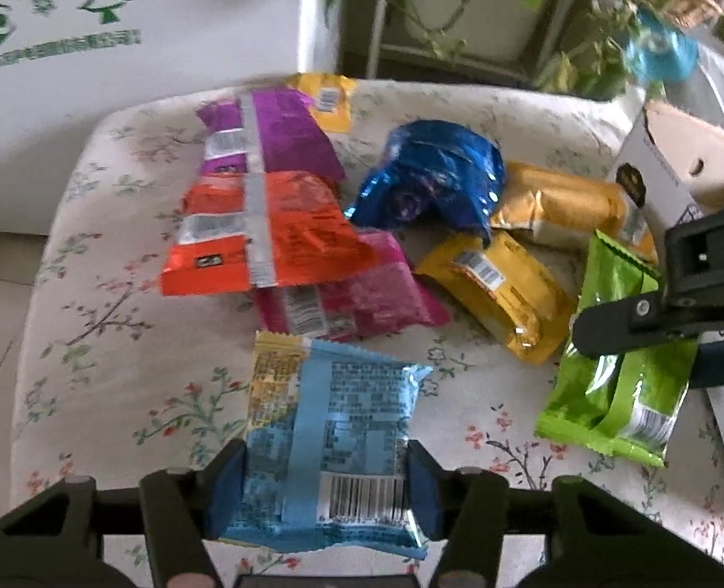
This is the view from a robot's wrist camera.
- Can you tell how far the point at (121, 38) is from the camera?
- 34 cm
- What's the camera's distance to the blue packet at pixel (332, 421)?
- 13 cm
- Is the point at (20, 406) farther from the camera than the point at (648, 534), or is it the other way around?
- the point at (20, 406)
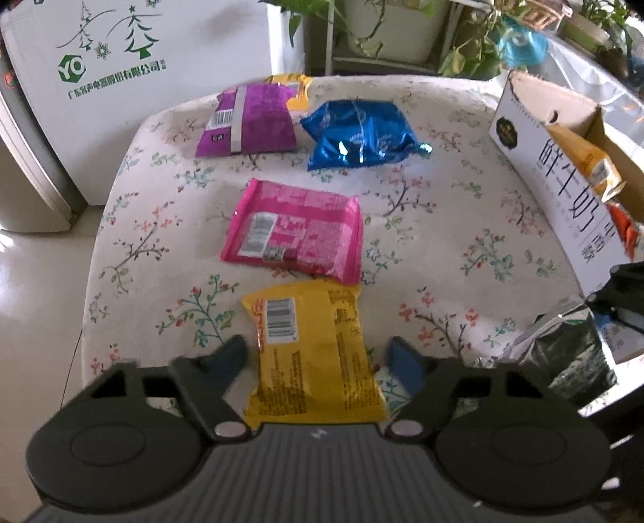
- Can you tell how far the point at (100, 194) is from the camera?
- 54 cm
- What's the camera's distance to the white cardboard box at pixel (564, 181)?
- 18 cm
- Is the point at (366, 276) farther from the camera than the point at (466, 52), or is it the other way around?
- the point at (466, 52)
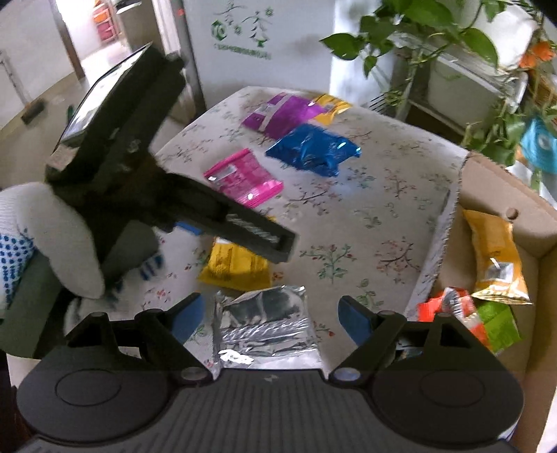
- Can you tell how far the silver foil packet at pixel (264, 324) is from the camera?
- 20 cm
- What's the camera's distance to the yellow packet at pixel (236, 268)?
- 24 cm
- Is the point at (460, 110) farther from the camera than the point at (138, 114), or is it the other way around?
- the point at (460, 110)
